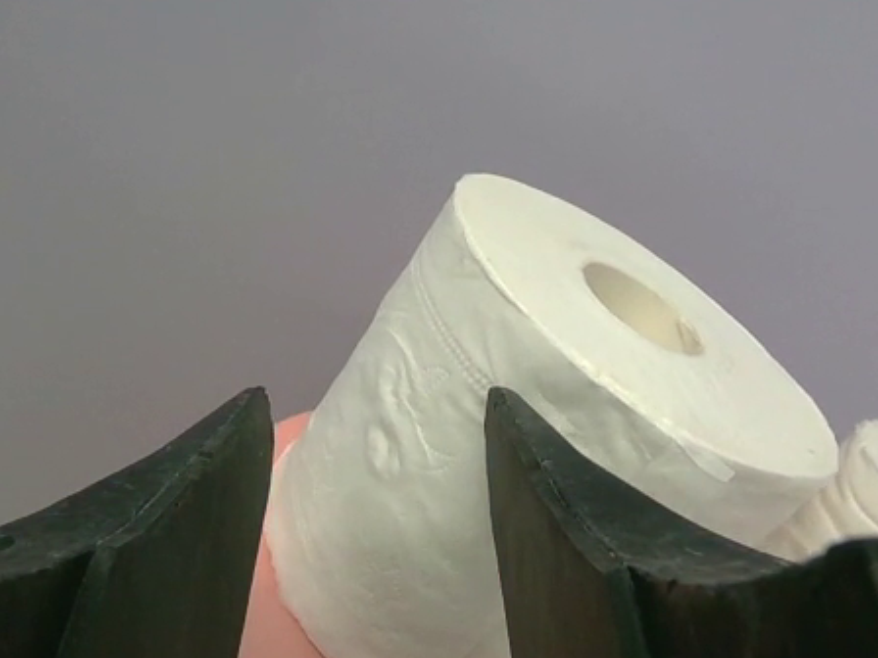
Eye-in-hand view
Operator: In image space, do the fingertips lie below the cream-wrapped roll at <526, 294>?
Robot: Yes.
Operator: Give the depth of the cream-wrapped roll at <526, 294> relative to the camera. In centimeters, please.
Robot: The distance from the camera to the cream-wrapped roll at <526, 294> comes out to 14.4 centimeters.
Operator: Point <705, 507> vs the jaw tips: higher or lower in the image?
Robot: In the image, point <705, 507> appears lower than the jaw tips.
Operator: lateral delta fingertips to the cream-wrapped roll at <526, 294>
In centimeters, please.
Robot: The lateral offset of the cream-wrapped roll at <526, 294> from the gripper fingertips is 2.8 centimeters to the right.
